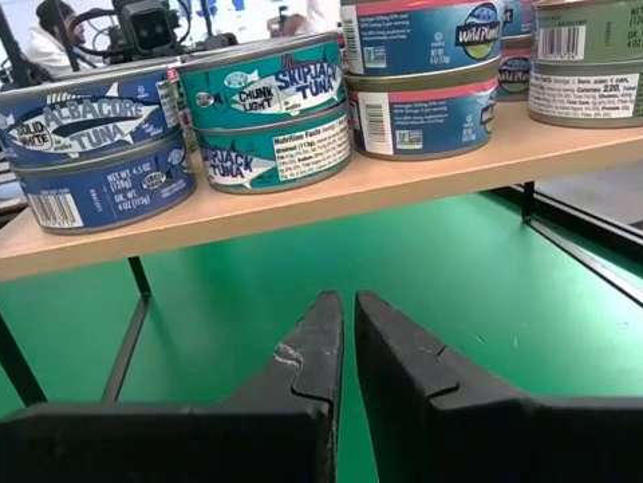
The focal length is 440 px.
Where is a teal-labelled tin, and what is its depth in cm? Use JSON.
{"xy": [255, 86], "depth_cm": 19.8}
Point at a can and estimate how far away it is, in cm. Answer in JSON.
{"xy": [272, 158], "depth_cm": 21.6}
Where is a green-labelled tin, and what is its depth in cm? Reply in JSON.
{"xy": [591, 31], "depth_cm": 22.3}
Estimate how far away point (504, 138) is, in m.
0.251
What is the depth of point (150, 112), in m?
0.205
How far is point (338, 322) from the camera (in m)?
0.086
